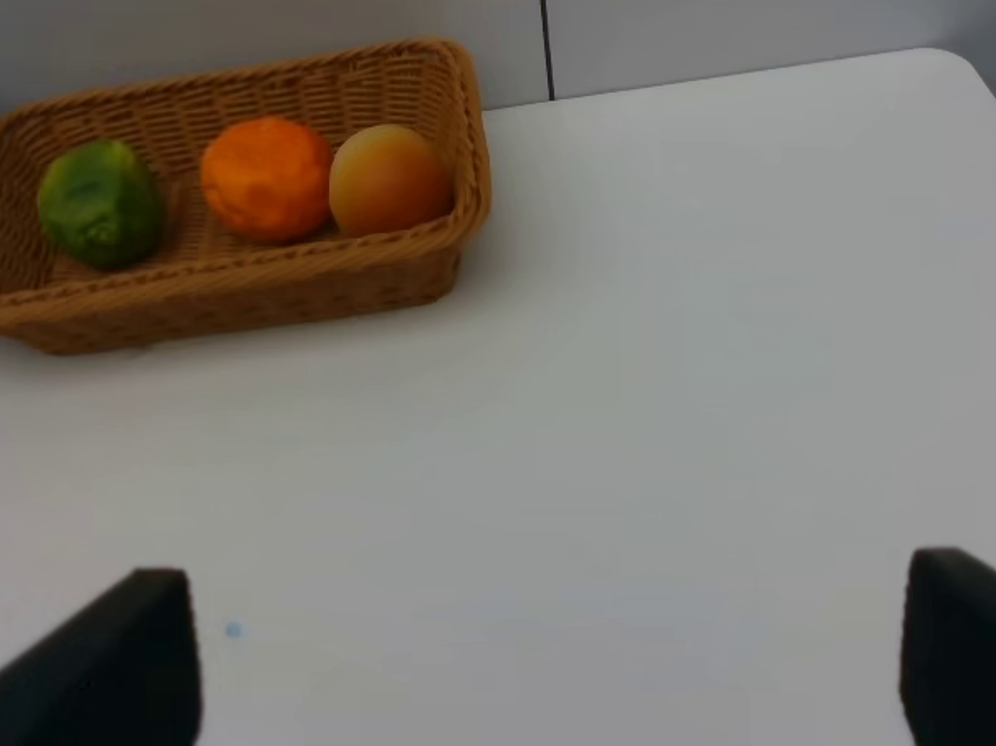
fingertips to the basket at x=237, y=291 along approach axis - 38.5cm
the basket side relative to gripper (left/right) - Left
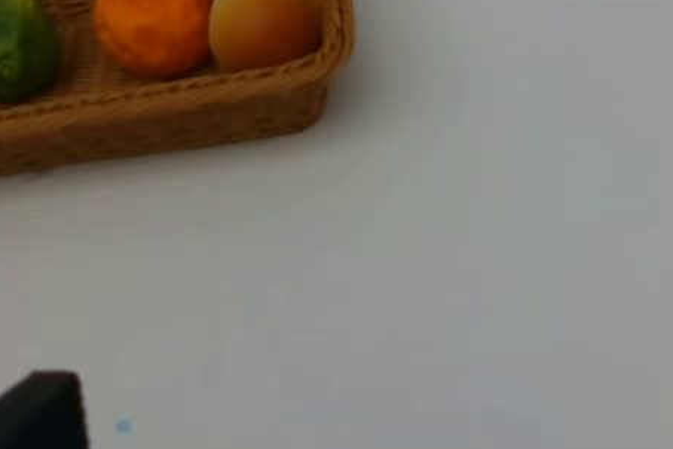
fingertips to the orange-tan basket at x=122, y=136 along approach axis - 40.0cm
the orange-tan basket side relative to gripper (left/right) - Left
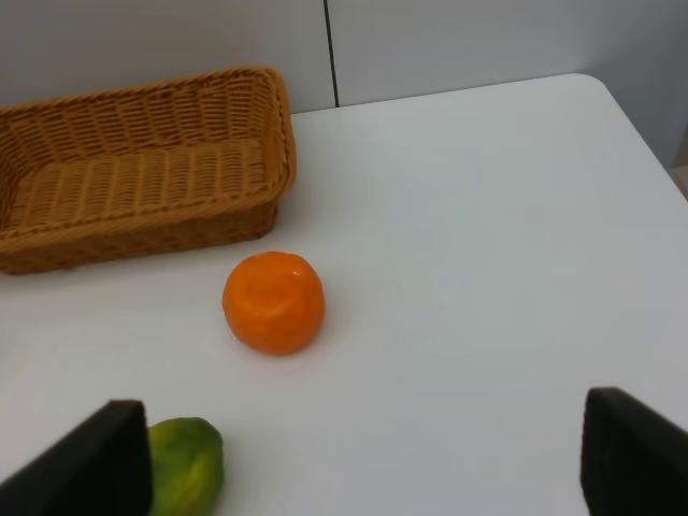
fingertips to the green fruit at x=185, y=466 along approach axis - 19.3cm
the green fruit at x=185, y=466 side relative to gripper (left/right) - Left
